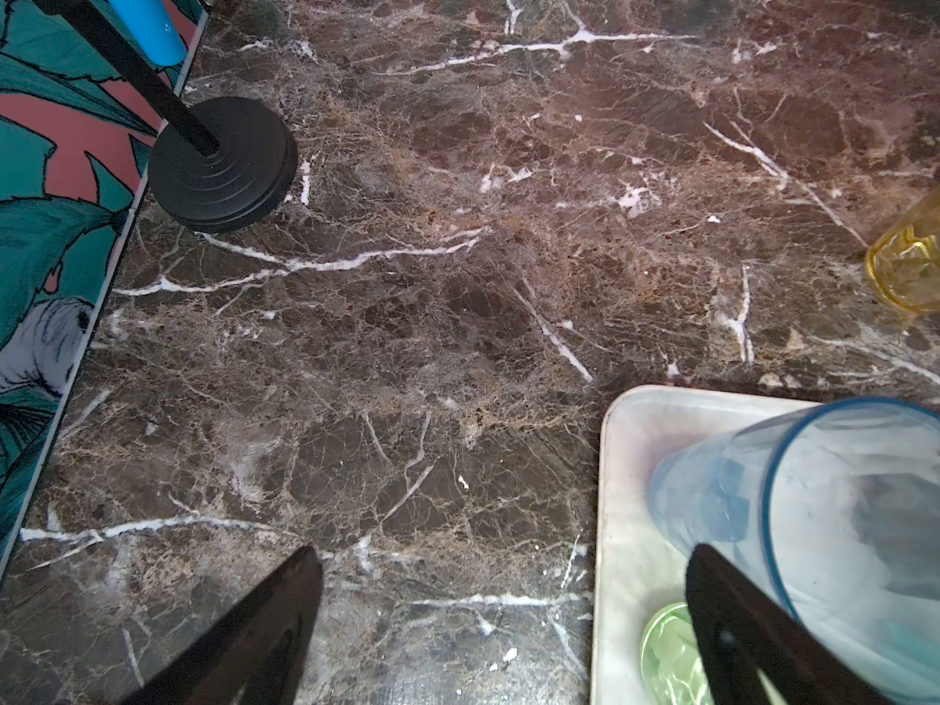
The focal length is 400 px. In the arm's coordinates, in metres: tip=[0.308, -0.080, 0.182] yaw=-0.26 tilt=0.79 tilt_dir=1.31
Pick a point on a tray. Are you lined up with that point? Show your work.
Tray: pixel (658, 419)
Going straight down, the gripper lands at: (501, 512)
Gap right in the image ≈ 0.106 m
Gap up in the image ≈ 0.054 m
Image right, in the arm's axes = (cos(yaw), sin(yaw)) = (cos(-0.26), sin(-0.26)) = (0.966, -0.257)
Image up, in the arm's axes = (-sin(yaw), cos(yaw)) = (0.257, 0.966)
Move = gap right * image right + gap up * image up = 0.106 * (0.966, -0.257) + 0.054 * (0.257, 0.966) = (0.116, 0.025) m
Goal = tip + move = (0.308, -0.080) + (0.116, 0.025) = (0.424, -0.055) m
Distance to move = sqrt(0.116^2 + 0.025^2) = 0.119 m
Lined up (within 0.02 m)? 0.119 >= 0.02, so no
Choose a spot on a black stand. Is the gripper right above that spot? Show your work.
Black stand: pixel (224, 153)
Going straight down, the gripper lands at: (501, 512)
Gap right in the image ≈ -0.215 m
Gap up in the image ≈ 0.244 m
Image right, in the arm's axes = (cos(yaw), sin(yaw)) = (cos(-0.26), sin(-0.26)) = (0.966, -0.257)
Image up, in the arm's axes = (-sin(yaw), cos(yaw)) = (0.257, 0.966)
Move = gap right * image right + gap up * image up = -0.215 * (0.966, -0.257) + 0.244 * (0.257, 0.966) = (-0.145, 0.291) m
Goal = tip + move = (0.308, -0.080) + (-0.145, 0.291) = (0.163, 0.211) m
Distance to move = sqrt((-0.145)^2 + 0.291^2) = 0.325 m
Lined up (within 0.02 m)? 0.325 >= 0.02, so no
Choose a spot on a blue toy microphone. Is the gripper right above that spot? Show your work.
Blue toy microphone: pixel (149, 37)
Going straight down, the gripper lands at: (501, 512)
Gap right in the image ≈ -0.204 m
Gap up in the image ≈ 0.246 m
Image right, in the arm's axes = (cos(yaw), sin(yaw)) = (cos(-0.26), sin(-0.26)) = (0.966, -0.257)
Image up, in the arm's axes = (-sin(yaw), cos(yaw)) = (0.257, 0.966)
Move = gap right * image right + gap up * image up = -0.204 * (0.966, -0.257) + 0.246 * (0.257, 0.966) = (-0.134, 0.290) m
Goal = tip + move = (0.308, -0.080) + (-0.134, 0.290) = (0.174, 0.210) m
Distance to move = sqrt((-0.134)^2 + 0.290^2) = 0.319 m
Lined up (within 0.02 m)? 0.319 >= 0.02, so no
